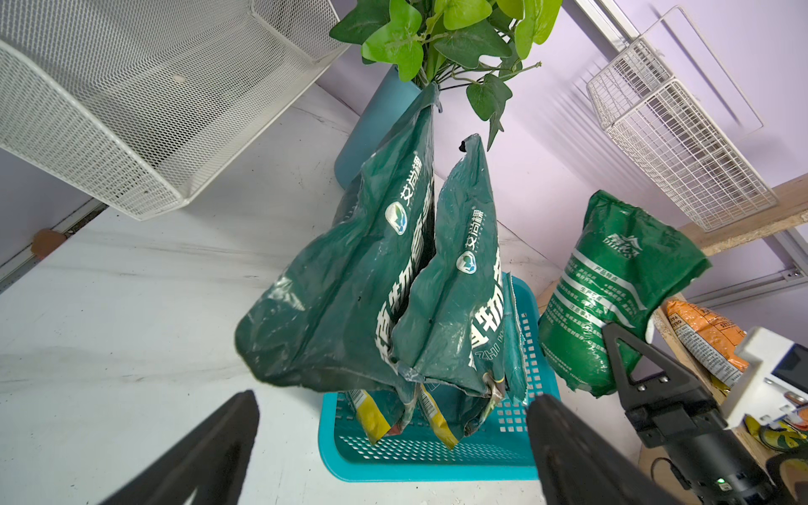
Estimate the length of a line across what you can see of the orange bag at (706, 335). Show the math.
Real size ≈ 6.9 cm
Opposite edges: (693, 354), (721, 316)
Apparent size = √((721 - 693)² + (354 - 316)²) = 47 px
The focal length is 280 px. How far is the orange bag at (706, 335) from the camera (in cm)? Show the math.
Depth = focal length · real size / apparent size = 280 · 6.9 / 47 = 41.1 cm
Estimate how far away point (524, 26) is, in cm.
22.9
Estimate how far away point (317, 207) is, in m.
0.46
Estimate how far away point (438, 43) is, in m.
0.25
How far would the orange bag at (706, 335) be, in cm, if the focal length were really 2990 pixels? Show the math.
Depth = focal length · real size / apparent size = 2990 · 6.9 / 47 = 439.0 cm
